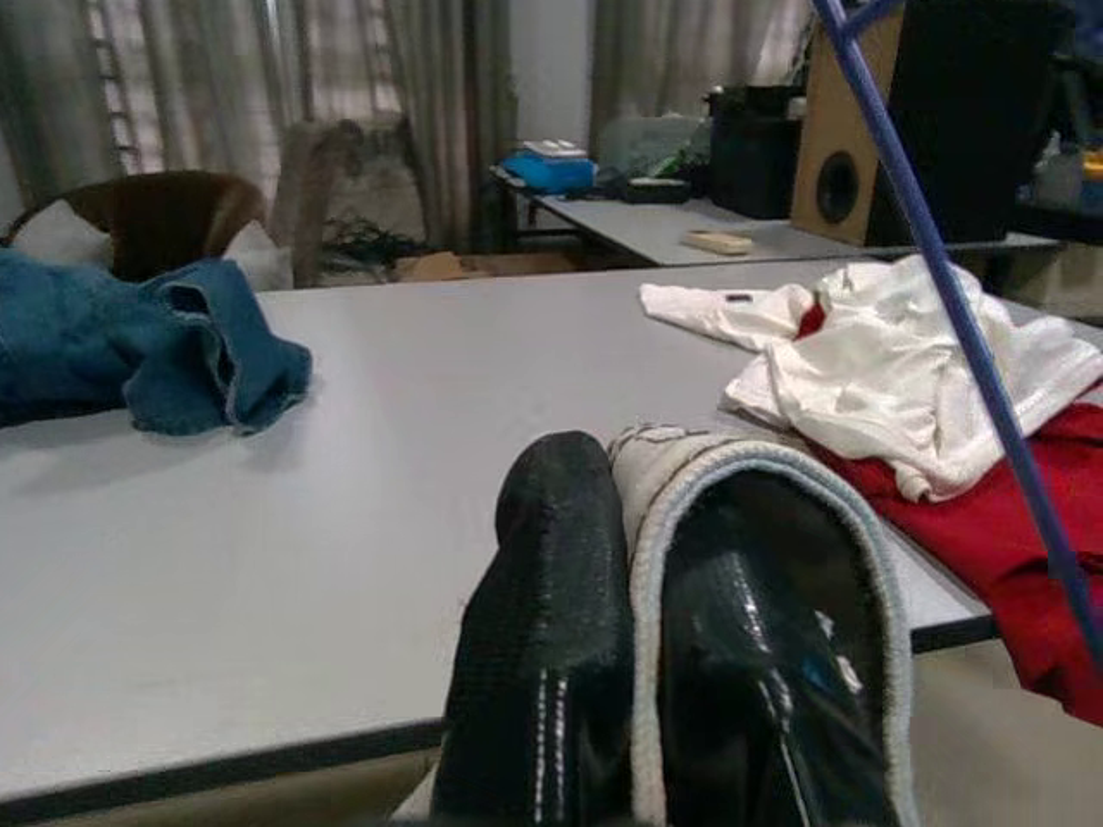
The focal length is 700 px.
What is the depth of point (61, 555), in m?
0.366
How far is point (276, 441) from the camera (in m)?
0.482
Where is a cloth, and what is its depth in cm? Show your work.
Location: (178, 348)
Endpoints: (150, 429), (157, 277)
Size in pixels = √((157 - 150)² + (429 - 277)²) = 152 px
Physical size ≈ 10.6 cm
Depth = focal length × physical size / size in pixels = 700 × 10.6 / 152 = 48.8 cm
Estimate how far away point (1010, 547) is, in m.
0.346
